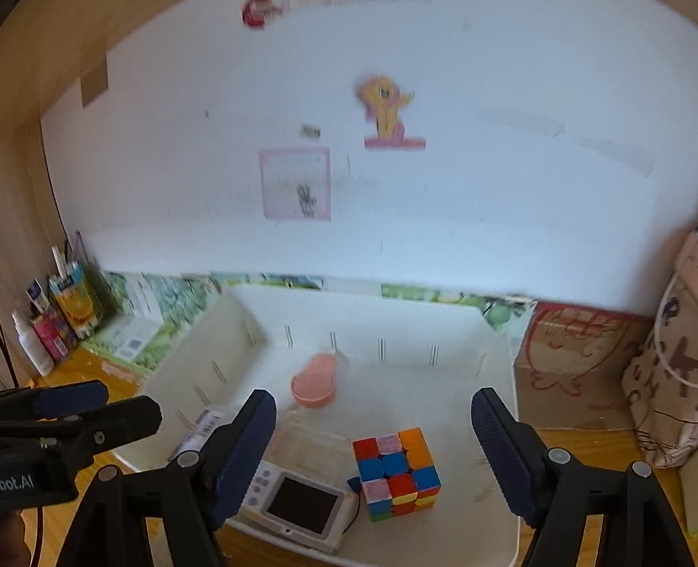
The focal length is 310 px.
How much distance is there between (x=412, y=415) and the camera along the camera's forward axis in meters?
0.290

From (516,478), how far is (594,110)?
10.51 inches

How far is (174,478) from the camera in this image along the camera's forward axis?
6.1 centimetres

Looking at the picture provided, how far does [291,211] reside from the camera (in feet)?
0.973

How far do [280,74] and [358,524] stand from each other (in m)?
0.383

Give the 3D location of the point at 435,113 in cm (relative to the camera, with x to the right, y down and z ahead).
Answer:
(6.4, -13.6, 21.4)

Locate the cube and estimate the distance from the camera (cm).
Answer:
(396,474), 18.9 cm

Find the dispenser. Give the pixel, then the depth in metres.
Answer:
(314, 383), 0.316 metres

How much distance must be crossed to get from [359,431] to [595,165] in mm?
327

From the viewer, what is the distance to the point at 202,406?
0.304 m

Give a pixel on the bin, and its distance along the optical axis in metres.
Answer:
[463, 467], 0.232 metres

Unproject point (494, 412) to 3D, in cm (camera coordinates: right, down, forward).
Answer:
(4.7, 4.2, 8.8)

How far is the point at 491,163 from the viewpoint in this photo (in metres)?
0.222

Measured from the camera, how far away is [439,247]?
10.81 inches

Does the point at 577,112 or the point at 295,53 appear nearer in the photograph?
the point at 577,112

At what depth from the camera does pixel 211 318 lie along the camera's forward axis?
0.326 m

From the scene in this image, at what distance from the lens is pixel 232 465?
0.237 feet

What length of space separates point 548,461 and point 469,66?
0.824ft

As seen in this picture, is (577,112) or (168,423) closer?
(577,112)

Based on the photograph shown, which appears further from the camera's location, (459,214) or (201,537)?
(459,214)
